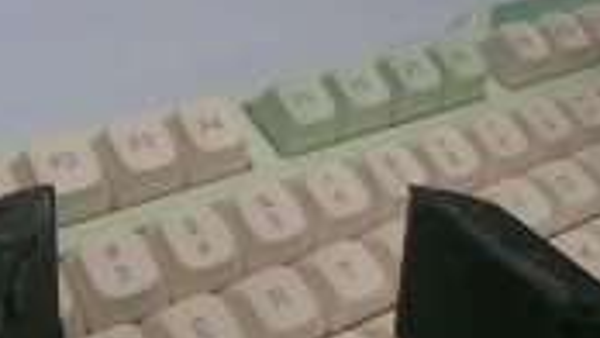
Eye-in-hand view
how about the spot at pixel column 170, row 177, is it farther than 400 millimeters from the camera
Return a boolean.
False
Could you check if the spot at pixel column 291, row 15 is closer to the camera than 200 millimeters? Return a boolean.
False
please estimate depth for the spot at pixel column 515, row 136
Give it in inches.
~8.4 inches
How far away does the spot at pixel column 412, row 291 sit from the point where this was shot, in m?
~0.104 meters
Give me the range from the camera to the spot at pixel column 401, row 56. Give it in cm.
~21.8 centimeters
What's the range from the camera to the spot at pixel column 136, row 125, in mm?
~168 millimeters
